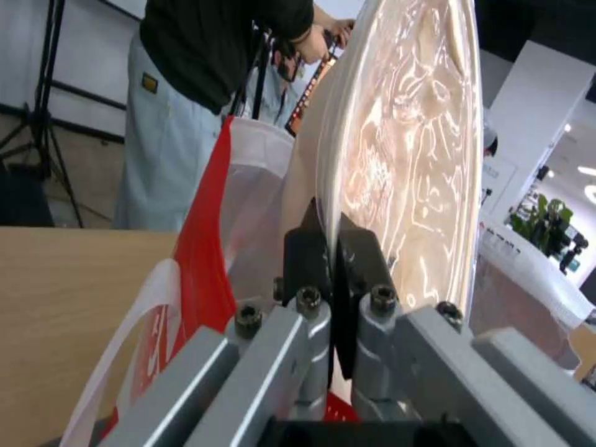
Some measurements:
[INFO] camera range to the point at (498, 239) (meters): 0.32
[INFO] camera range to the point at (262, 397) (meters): 0.07
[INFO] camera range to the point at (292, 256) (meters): 0.12
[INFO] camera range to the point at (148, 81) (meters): 0.86
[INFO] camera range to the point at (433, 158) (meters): 0.19
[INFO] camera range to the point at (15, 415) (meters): 0.28
